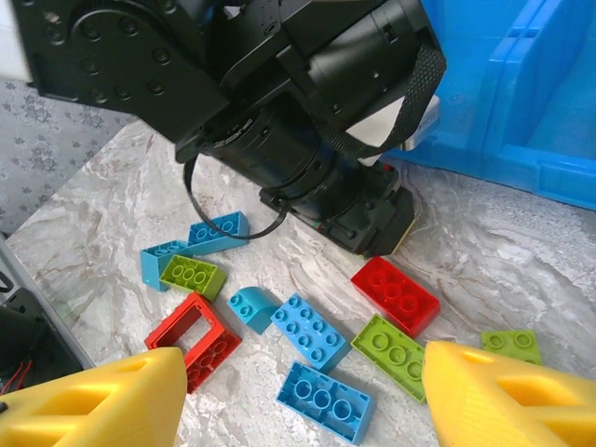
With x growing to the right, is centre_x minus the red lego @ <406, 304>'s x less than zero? Yes
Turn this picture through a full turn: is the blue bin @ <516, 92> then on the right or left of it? Right
